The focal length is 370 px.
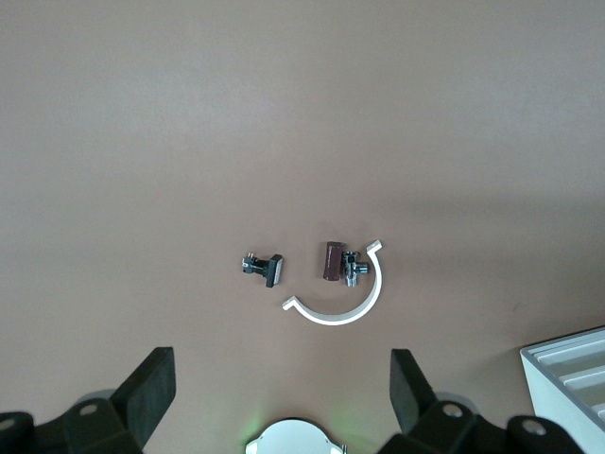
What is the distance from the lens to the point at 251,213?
615mm

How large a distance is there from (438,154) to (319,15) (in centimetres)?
27.8

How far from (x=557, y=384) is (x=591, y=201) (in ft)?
0.959

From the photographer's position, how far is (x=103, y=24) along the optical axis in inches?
21.95

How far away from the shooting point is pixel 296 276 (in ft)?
2.089

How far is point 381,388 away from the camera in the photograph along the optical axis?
679 mm

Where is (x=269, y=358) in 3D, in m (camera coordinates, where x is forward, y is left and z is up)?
(0.675, 0.066, -0.236)

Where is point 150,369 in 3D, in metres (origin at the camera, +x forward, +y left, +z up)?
(0.131, 0.056, -0.050)

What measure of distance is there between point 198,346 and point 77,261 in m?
0.265

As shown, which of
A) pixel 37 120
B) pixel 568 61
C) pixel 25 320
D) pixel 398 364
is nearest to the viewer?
pixel 398 364

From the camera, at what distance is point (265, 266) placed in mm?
617

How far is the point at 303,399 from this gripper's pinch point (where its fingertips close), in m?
0.588

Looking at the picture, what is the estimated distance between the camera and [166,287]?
0.652 metres

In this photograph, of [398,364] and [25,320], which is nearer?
[398,364]

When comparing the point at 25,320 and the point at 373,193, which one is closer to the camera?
the point at 373,193

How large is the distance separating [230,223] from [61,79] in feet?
1.146

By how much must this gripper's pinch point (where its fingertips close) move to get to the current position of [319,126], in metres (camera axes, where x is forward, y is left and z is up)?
(0.414, -0.032, 0.227)

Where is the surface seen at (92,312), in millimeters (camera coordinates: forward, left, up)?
(670, 393, -150)

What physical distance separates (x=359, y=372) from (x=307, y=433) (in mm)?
152

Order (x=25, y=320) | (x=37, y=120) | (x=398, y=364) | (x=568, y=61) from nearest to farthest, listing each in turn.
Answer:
(x=398, y=364), (x=568, y=61), (x=37, y=120), (x=25, y=320)

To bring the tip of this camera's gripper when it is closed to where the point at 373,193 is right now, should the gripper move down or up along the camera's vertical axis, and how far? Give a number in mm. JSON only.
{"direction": "up", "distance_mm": 123}

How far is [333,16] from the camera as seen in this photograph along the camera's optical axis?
1.775 feet

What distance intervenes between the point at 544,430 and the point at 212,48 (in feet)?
1.990

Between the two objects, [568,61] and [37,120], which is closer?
[568,61]

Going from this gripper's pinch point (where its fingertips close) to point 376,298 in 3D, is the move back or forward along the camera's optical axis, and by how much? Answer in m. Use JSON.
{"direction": "forward", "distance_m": 0.449}

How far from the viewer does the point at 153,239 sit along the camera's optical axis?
63.3 cm

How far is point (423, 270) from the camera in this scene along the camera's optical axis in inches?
24.55
